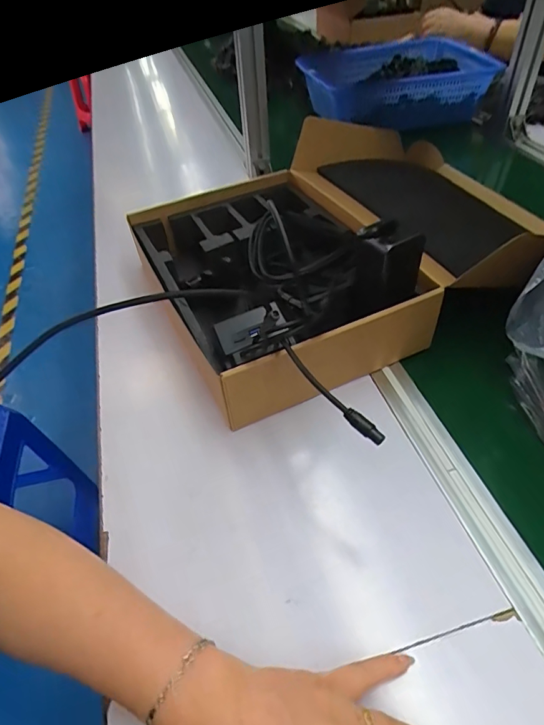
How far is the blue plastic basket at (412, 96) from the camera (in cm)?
108.9
